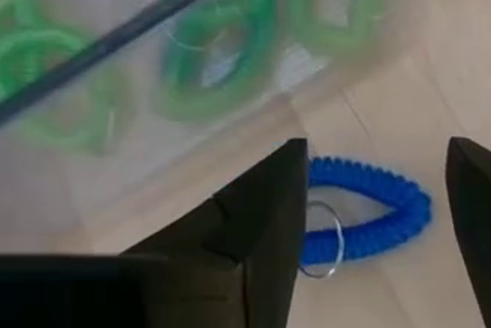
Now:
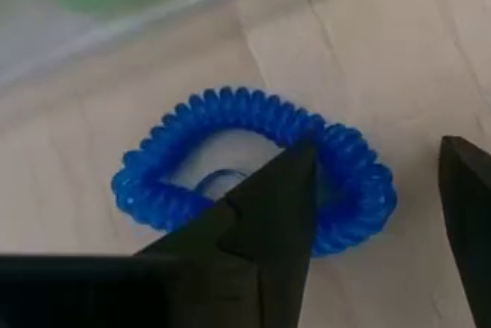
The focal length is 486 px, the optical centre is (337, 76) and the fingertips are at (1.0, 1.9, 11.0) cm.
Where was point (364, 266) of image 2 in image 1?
[410, 267]
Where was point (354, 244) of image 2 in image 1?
[394, 251]
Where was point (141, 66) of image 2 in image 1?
[232, 152]
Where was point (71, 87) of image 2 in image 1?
[187, 174]
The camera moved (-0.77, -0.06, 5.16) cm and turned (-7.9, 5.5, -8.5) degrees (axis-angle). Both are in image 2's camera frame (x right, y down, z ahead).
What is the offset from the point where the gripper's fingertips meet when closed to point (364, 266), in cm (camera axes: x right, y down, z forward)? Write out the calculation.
Same point in image 1: (410, 267)
Lens distortion: small
Without the rotation = (410, 267) rotated by (7.9, -5.5, 8.5) degrees = (338, 197)
Disparity in y = 197 - 266 = -69 px
Pixels from centre = 197 - 76 = 121 px
Depth = (focal length * move down - pixels from centre * move ahead) / disparity = (486 * (-0.06) - 121 * 5.16) / (-69) = (-29.16 - 624.36) / (-69) = -653.52 / (-69) = 9.5 cm
Right of the camera = (x - centre x) * depth / focal length = (364 - 337) * 9.5 / 486 = 0.5 cm
Down from the camera = (y - centre y) * depth / focal length = (266 - 76) * 9.5 / 486 = 3.7 cm
From the fingertips = (right, down, depth) - fingertips = (0.5, 3.7, 9.5) - (1.0, 1.9, 11.0) = (-0.5, 1.8, -1.5) cm
Would the fingertips close on that exact spot? maybe
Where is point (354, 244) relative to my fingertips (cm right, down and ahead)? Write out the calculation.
Same point in image 1: (394, 251)
Lens distortion: small
Without the rotation = (394, 251) rotated by (7.9, -5.5, 8.5) degrees = (325, 181)
Disparity in y = 181 - 244 = -63 px
Pixels from centre = 181 - 76 = 105 px
Depth = (focal length * move down - pixels from centre * move ahead) / disparity = (486 * (-0.06) - 105 * 5.16) / (-63) = (-29.16 - 541.8) / (-63) = -570.96 / (-63) = 9.1 cm
Right of the camera = (x - centre x) * depth / focal length = (354 - 337) * 9.1 / 486 = 0.3 cm
Down from the camera = (y - centre y) * depth / focal length = (244 - 76) * 9.1 / 486 = 3.1 cm
From the fingertips = (right, down, depth) - fingertips = (0.3, 3.1, 9.1) - (1.0, 1.9, 11.0) = (-0.7, 1.2, -1.9) cm
Would the fingertips close on that exact spot? yes
